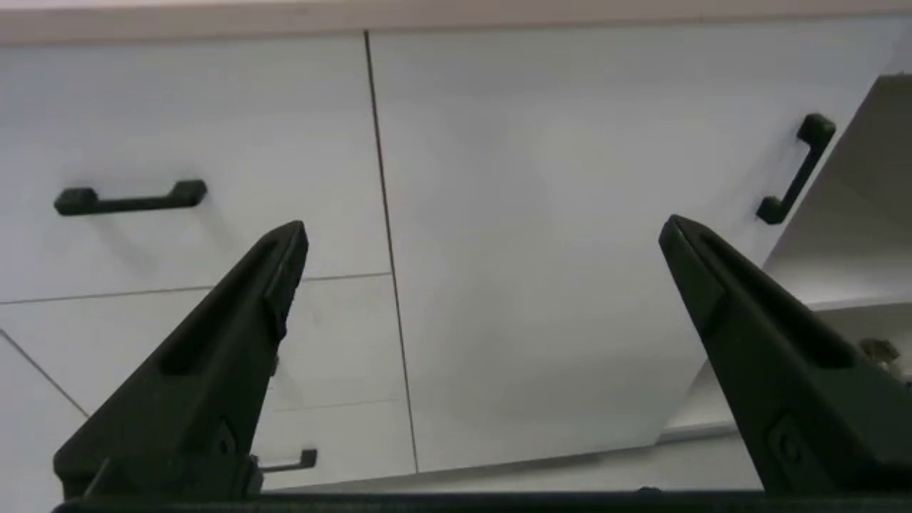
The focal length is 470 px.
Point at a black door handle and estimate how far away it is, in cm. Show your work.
Position in the image: (77, 201)
Edge pixels: (54, 203), (205, 193)
Apparent size = sqrt((205 - 54)^2 + (203 - 193)^2) = 151 px
True size ≈ 10.7 cm
Depth = focal length * true size / apparent size = 470 * 10.7 / 151 = 33.3 cm
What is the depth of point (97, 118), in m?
0.32
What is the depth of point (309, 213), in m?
0.39
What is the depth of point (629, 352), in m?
0.57
